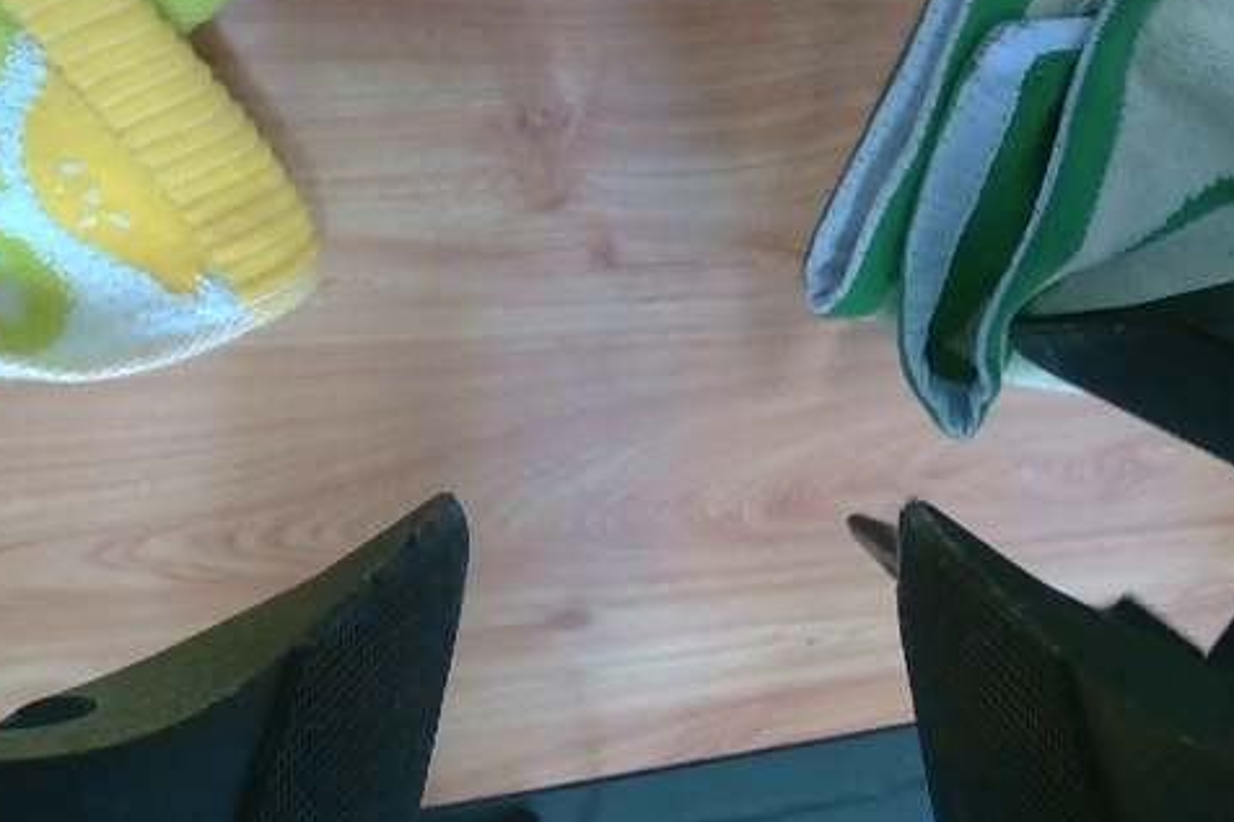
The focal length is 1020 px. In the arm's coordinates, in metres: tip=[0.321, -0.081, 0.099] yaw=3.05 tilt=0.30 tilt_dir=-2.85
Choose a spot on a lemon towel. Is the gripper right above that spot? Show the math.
Lemon towel: pixel (66, 208)
Going straight down, the gripper lands at: (565, 201)
Error right in the image ≈ -0.087 m
Error up in the image ≈ 0.022 m
Image right, in the arm's axes = (cos(yaw), sin(yaw)) = (cos(3.05), sin(3.05)) = (-0.996, 0.091)
Image up, in the arm's axes = (-sin(yaw), cos(yaw)) = (-0.091, -0.996)
Move = error right × image right + error up × image up = -0.087 × (-0.996, 0.091) + 0.022 × (-0.091, -0.996) = (0.085, -0.030) m
Target = tip + move = (0.321, -0.081) + (0.085, -0.030) = (0.406, -0.111) m
Distance to move = √(0.085² + (-0.030)²) = 0.090 m
Lined up (within 0.02 m)? 0.090 ≥ 0.02, so no
